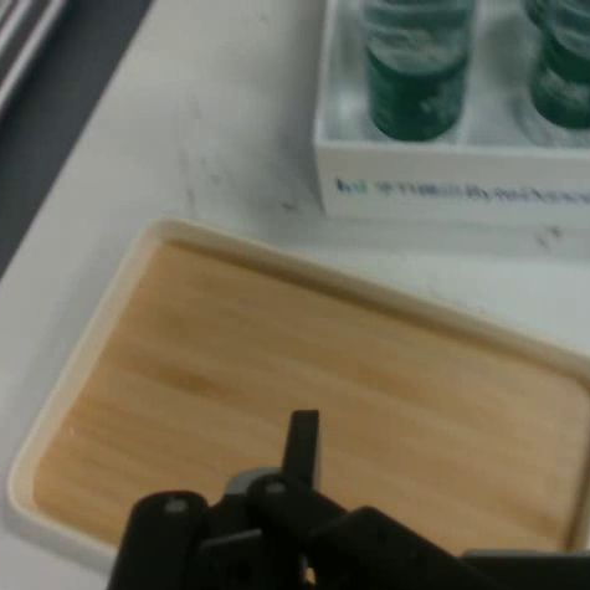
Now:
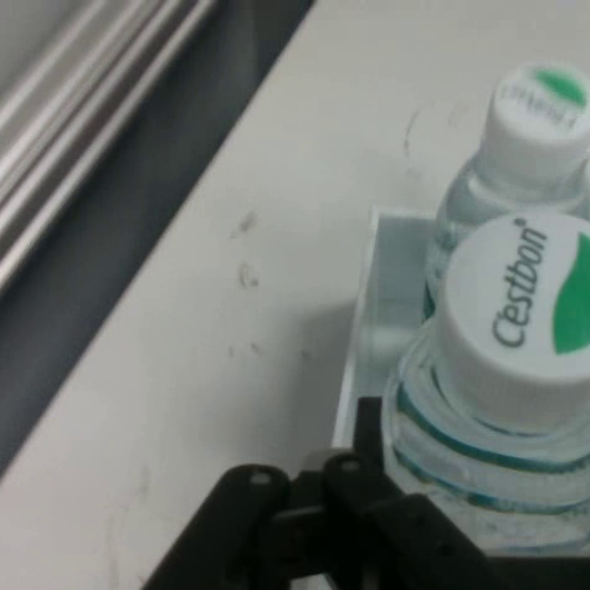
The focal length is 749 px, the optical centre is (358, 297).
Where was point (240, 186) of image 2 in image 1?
out of view
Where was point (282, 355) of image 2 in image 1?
[286, 26]
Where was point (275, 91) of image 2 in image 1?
out of view
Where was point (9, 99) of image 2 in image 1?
out of view
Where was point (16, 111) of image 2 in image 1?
out of view
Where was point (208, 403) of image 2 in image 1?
[235, 59]
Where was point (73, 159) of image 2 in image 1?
out of view
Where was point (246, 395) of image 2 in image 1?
[263, 52]
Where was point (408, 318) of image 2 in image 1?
out of view
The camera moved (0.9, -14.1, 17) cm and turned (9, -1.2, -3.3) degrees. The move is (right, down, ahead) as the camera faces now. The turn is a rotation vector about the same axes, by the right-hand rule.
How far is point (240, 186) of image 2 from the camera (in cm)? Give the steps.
In image 1: out of view, so can't triangulate
Estimated depth ~ 45.3 cm
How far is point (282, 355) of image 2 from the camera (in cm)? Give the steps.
In image 1: (286, 26)
Lens distortion: small
With the camera's turn undone = (286, 26) rotated by (-9, 1.2, 3.3) degrees = (316, 150)
Shift in y = 150 - 355 = -205 px
Pixels from centre = 150 - 297 = -147 px
Depth = (focal length * move down - pixels from centre * move ahead) / shift = (749 * (-14.1) - (-147) * 17) / (-205) = (-10560.9 - (-2499)) / (-205) = -8061.9 / (-205) = 39.3 cm
